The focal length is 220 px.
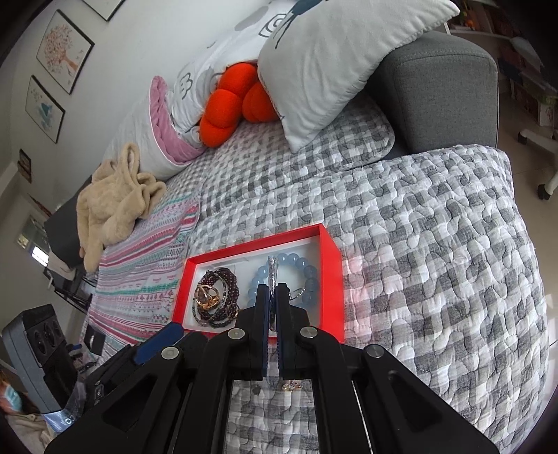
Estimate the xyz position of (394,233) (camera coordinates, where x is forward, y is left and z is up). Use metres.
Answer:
(0.191, -0.122, 0.003)

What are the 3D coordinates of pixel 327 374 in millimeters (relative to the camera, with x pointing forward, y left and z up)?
(55, -17, -43)

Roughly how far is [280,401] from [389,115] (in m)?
0.433

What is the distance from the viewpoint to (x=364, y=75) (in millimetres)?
220

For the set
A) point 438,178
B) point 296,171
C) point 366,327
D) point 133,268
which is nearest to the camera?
point 366,327

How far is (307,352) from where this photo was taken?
71 mm

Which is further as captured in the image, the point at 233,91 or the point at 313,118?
the point at 233,91

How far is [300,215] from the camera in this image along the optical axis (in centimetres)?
27.8

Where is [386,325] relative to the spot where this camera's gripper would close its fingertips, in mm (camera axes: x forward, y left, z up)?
(23, -95, -39)

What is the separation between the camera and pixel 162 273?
492 millimetres

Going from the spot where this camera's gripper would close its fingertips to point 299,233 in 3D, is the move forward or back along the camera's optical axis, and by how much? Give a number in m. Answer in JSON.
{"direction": "forward", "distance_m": 0.058}

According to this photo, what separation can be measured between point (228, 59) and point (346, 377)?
77.8 cm

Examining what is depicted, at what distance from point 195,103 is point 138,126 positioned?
13.07 inches

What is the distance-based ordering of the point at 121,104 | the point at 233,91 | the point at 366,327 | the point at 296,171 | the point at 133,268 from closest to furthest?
the point at 366,327 → the point at 296,171 → the point at 233,91 → the point at 133,268 → the point at 121,104

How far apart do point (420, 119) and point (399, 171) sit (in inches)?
3.57

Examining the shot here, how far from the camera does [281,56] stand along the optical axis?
27.5 cm

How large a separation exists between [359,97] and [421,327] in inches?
18.48

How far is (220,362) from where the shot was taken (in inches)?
2.40

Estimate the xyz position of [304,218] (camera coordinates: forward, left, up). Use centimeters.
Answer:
(26.9, -4.0, 2.2)

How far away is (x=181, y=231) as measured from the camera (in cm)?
50.0

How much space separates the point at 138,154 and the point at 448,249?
1.052 m

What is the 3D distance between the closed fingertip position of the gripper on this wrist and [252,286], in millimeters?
75

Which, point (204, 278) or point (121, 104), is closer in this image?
point (204, 278)

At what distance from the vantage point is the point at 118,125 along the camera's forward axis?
977 mm

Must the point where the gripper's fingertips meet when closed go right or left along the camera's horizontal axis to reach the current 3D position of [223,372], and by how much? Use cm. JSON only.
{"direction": "left", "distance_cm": 1.7}

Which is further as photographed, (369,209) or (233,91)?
(233,91)

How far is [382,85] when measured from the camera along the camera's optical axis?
0.751ft
